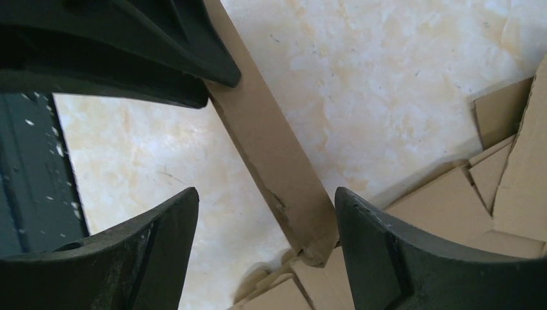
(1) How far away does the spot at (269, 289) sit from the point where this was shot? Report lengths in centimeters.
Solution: about 24.8 centimeters
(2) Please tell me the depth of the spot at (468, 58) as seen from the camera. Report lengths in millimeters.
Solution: about 276 millimeters
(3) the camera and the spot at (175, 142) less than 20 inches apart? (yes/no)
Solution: yes
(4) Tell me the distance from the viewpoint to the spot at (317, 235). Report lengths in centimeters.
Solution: about 13.9 centimeters
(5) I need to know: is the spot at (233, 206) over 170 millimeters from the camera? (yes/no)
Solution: yes
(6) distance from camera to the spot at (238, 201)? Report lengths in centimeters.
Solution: about 28.2 centimeters
